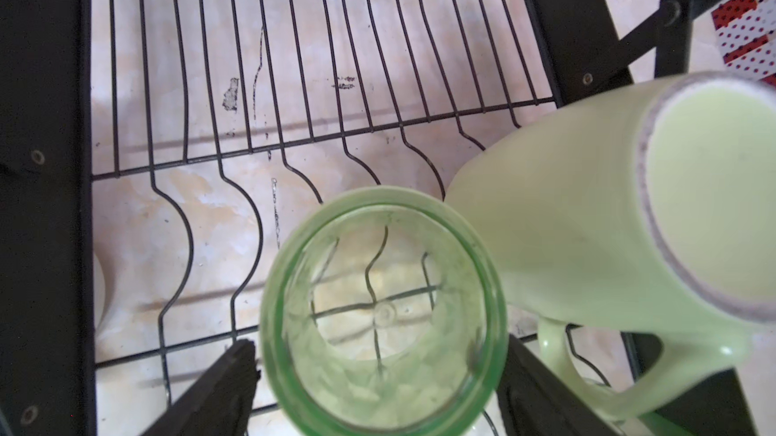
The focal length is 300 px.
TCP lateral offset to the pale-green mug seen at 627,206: right: 6.1 centimetres
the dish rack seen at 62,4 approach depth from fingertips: 11.7 centimetres
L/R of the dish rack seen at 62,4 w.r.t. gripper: left
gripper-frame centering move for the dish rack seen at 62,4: left: 16.4 centimetres, then up: 10.1 centimetres
